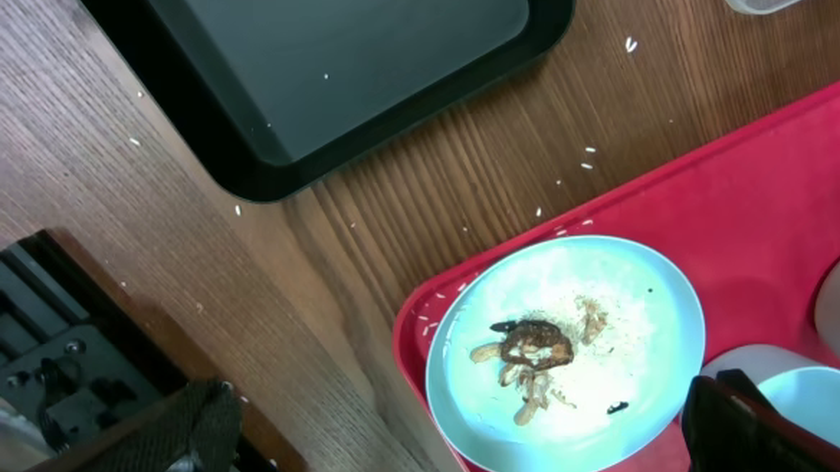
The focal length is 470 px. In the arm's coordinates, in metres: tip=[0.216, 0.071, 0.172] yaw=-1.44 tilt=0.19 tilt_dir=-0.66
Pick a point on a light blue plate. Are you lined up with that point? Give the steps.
Light blue plate: pixel (532, 452)
Where the gripper would land: (417, 191)
Error right in the image ≈ 0.077 m
Error up in the image ≈ -0.189 m
Image right, in the arm's axes = (cos(yaw), sin(yaw)) = (cos(-1.44), sin(-1.44)) = (0.130, -0.991)
Image up, in the arm's axes = (-sin(yaw), cos(yaw)) = (0.991, 0.130)
Move = error right × image right + error up × image up = 0.077 × (0.130, -0.991) + (-0.189) × (0.991, 0.130) = (-0.177, -0.101) m
New position = tip + move = (0.216, 0.071) + (-0.177, -0.101) = (0.039, -0.030) m
Distance to move = √((-0.177)² + (-0.101)²) = 0.204 m
Lined up (within 0.02 m)? 0.204 ≥ 0.02, so no
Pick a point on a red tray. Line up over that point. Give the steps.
Red tray: pixel (758, 207)
Where the gripper would land: (417, 191)
Error right in the image ≈ 0.221 m
Error up in the image ≈ -0.015 m
Image right, in the arm's axes = (cos(yaw), sin(yaw)) = (cos(-1.44), sin(-1.44)) = (0.130, -0.991)
Image up, in the arm's axes = (-sin(yaw), cos(yaw)) = (0.991, 0.130)
Move = error right × image right + error up × image up = 0.221 × (0.130, -0.991) + (-0.015) × (0.991, 0.130) = (0.014, -0.221) m
New position = tip + move = (0.216, 0.071) + (0.014, -0.221) = (0.230, -0.150) m
Distance to move = √(0.014² + (-0.221)²) = 0.221 m
Lined up before the move (within 0.02 m)? 0.221 ≥ 0.02, so no
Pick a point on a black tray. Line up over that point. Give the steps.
Black tray: pixel (263, 160)
Where the gripper would land: (417, 191)
Error right in the image ≈ -0.083 m
Error up in the image ≈ 0.021 m
Image right, in the arm's axes = (cos(yaw), sin(yaw)) = (cos(-1.44), sin(-1.44)) = (0.130, -0.991)
Image up, in the arm's axes = (-sin(yaw), cos(yaw)) = (0.991, 0.130)
Move = error right × image right + error up × image up = -0.083 × (0.130, -0.991) + 0.021 × (0.991, 0.130) = (0.010, 0.085) m
New position = tip + move = (0.216, 0.071) + (0.010, 0.085) = (0.226, 0.156) m
Distance to move = √(0.010² + 0.085²) = 0.086 m
Lined up before the move (within 0.02 m)? 0.086 ≥ 0.02, so no
